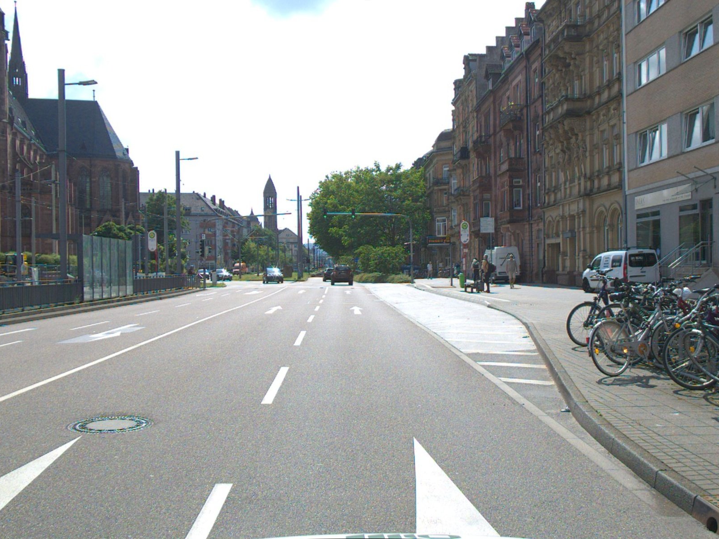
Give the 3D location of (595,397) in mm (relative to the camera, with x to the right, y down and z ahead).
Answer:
(2507, 1299, 7687)

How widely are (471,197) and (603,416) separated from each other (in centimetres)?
6768

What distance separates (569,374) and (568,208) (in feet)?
114

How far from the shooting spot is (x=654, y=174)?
104ft

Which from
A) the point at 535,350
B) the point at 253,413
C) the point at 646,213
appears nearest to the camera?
the point at 253,413

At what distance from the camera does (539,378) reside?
9857 millimetres

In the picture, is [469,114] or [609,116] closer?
[609,116]

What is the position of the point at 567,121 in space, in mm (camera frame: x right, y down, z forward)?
(11449, -7773, 39719)

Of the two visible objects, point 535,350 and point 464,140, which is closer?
point 535,350

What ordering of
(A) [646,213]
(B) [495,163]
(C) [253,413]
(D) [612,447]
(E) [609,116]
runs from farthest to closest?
1. (B) [495,163]
2. (E) [609,116]
3. (A) [646,213]
4. (C) [253,413]
5. (D) [612,447]

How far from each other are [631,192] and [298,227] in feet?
163

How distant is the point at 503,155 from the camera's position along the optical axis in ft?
196

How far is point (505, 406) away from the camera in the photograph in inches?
315

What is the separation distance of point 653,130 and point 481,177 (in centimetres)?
3112

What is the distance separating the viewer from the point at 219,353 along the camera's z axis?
12635mm

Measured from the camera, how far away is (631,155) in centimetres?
3420

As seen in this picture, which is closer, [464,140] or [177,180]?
[177,180]

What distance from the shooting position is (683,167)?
95.3ft

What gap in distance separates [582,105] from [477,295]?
15207 millimetres

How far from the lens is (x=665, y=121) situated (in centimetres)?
3089

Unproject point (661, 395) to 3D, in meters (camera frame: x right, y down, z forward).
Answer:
(3.27, 1.30, 7.86)

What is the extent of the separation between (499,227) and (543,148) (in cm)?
1375

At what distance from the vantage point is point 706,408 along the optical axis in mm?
7110
